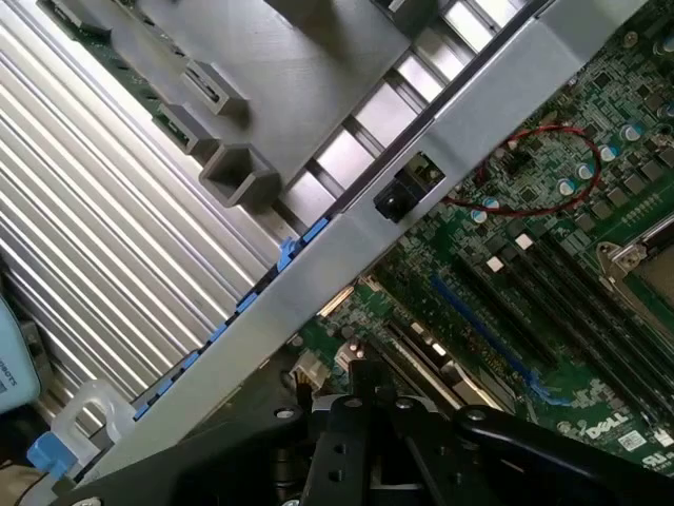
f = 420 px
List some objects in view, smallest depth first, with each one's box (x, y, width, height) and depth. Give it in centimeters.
red cable: [442, 125, 160, 92], 23.7 cm
green computer motherboard: [295, 0, 379, 475], 25.8 cm
gray metal plate: [137, 0, 273, 184], 28.1 cm
light blue robot device: [0, 295, 52, 119], 37.2 cm

